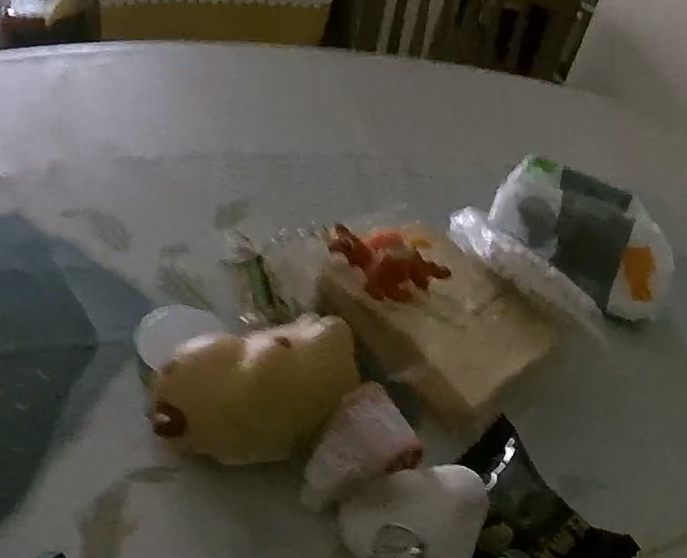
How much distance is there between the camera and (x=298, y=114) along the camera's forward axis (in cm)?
45.6

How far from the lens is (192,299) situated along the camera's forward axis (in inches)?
11.70

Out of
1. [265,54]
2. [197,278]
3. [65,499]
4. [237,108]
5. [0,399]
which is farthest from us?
[265,54]

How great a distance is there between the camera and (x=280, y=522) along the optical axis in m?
0.224

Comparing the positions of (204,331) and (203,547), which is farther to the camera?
(204,331)

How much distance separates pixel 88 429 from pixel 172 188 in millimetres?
167

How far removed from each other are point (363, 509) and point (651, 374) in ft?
0.703

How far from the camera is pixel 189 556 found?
20.5 centimetres

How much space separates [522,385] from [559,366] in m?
0.032

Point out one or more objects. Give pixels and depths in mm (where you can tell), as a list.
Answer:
- white tooth plush [417, 545]: 197 mm
- pink cupcake toy [365, 445]: 211 mm
- wooden chair [465, 9]
- yellow plush [257, 389]: 215 mm

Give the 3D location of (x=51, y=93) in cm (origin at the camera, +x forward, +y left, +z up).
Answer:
(42.2, 20.3, 14.1)

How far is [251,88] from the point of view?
47.3 centimetres

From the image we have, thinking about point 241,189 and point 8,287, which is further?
point 241,189

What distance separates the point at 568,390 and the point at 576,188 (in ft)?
0.412

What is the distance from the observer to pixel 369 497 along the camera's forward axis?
212 mm

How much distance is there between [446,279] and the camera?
0.985ft

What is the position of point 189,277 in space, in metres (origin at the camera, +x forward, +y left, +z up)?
(0.308, 0.074, 0.002)

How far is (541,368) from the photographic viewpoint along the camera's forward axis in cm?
31.7
